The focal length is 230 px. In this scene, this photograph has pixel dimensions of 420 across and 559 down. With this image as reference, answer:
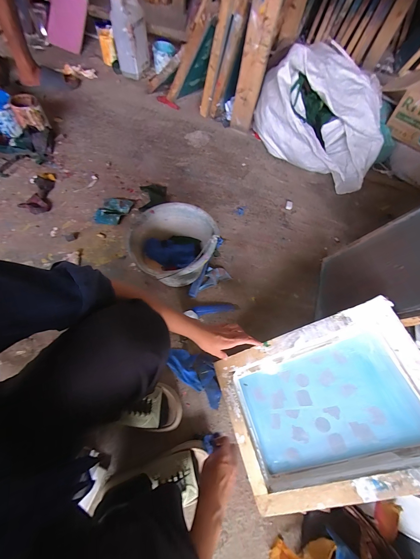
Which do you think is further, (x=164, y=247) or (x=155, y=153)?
(x=155, y=153)

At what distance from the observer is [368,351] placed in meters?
0.504

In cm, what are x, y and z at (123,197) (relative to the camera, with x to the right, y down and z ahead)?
(-33.5, -32.0, 90.7)

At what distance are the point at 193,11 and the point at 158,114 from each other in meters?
0.717

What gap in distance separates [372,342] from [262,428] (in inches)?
12.46

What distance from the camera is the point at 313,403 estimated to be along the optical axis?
52.3cm

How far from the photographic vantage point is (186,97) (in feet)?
4.150

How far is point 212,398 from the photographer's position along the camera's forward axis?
0.601 metres

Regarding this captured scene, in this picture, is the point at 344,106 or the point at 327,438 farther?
the point at 344,106

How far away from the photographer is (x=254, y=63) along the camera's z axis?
37.36 inches

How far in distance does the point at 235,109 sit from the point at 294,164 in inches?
14.73

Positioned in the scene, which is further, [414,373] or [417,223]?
[417,223]

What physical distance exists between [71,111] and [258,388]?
1416mm

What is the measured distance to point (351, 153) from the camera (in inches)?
40.99

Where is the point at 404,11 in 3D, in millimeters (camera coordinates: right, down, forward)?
(1340, -1850, 1616)

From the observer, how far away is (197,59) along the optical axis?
106.6 cm

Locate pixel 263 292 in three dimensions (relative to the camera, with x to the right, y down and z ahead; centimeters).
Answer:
(17.4, 4.2, 76.0)

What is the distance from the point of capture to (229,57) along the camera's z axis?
1.011 meters

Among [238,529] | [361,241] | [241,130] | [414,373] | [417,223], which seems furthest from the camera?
[241,130]

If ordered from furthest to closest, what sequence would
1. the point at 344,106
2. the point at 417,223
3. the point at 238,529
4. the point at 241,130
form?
the point at 241,130 > the point at 344,106 > the point at 417,223 > the point at 238,529

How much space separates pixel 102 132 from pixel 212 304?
37.75 inches

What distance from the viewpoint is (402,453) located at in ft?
1.445

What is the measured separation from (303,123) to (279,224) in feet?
1.465
